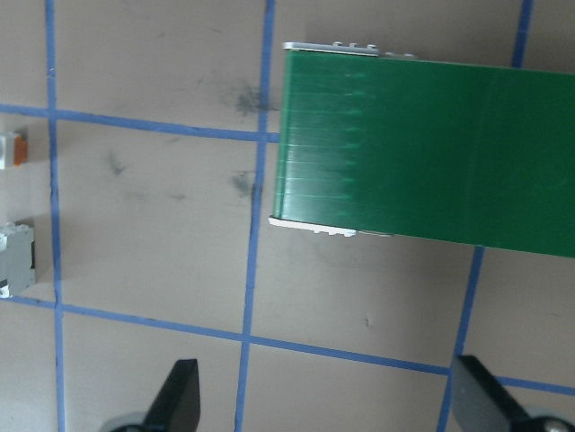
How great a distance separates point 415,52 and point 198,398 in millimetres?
371

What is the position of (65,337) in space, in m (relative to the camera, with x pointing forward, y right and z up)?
(0.520, -0.284, -0.154)

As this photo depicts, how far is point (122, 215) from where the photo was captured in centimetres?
47.5

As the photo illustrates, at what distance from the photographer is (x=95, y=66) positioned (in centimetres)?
44.1

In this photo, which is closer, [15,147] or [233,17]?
[233,17]

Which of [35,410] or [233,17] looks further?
[35,410]

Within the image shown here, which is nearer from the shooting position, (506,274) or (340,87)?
(340,87)

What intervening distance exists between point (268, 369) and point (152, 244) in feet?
0.66

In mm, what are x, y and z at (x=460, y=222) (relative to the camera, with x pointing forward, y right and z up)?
(367, 149, -7)

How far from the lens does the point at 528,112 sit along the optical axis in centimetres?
34.3

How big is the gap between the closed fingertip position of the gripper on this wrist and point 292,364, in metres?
0.35

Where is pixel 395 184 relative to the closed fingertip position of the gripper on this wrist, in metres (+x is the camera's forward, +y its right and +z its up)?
(0.205, 0.080, 0.085)

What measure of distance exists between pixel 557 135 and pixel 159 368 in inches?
19.32

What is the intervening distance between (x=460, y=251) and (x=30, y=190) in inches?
19.19

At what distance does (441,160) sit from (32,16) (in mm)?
442

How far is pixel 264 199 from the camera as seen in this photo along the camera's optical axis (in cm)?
45.0

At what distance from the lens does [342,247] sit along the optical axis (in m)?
0.45

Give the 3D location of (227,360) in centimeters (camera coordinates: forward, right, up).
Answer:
(49.9, -7.6, -17.4)

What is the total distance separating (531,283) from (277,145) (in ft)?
1.00

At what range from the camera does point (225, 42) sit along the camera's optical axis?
42.0cm

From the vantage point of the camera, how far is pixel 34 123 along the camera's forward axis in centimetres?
46.3

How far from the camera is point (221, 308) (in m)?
0.48

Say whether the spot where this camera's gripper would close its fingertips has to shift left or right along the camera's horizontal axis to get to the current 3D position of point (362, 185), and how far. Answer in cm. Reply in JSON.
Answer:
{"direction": "right", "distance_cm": 5.1}

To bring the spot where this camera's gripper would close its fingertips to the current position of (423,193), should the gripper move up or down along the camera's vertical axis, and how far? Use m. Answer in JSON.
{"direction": "up", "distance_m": 0.077}

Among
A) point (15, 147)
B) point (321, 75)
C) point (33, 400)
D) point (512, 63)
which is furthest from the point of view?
point (33, 400)

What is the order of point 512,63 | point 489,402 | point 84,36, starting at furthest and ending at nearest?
point 84,36, point 512,63, point 489,402

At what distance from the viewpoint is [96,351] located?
0.52 metres
